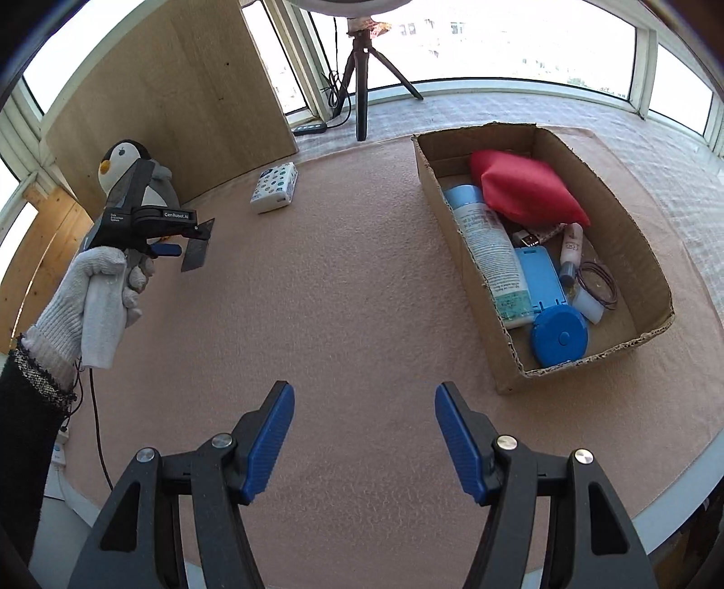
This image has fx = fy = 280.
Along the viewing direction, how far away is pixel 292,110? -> 45.8 cm
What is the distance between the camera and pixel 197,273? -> 33.0 cm
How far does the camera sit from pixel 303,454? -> 20.2 cm
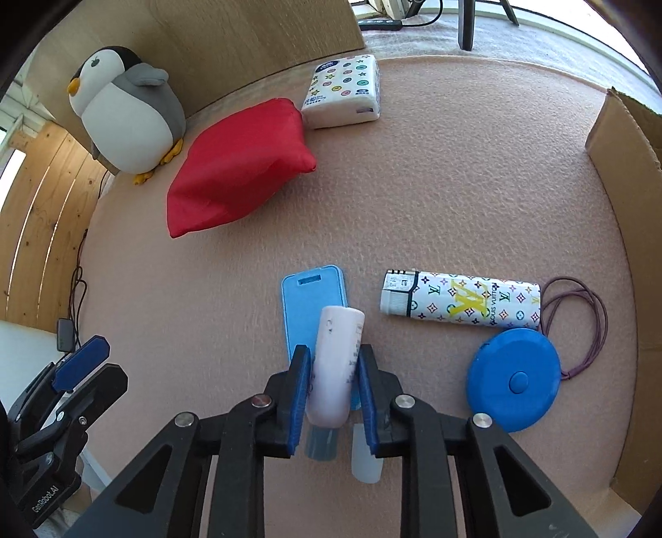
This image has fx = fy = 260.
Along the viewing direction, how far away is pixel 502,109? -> 12.4 cm
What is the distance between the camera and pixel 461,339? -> 11.2 cm
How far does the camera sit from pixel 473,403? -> 9.4 cm
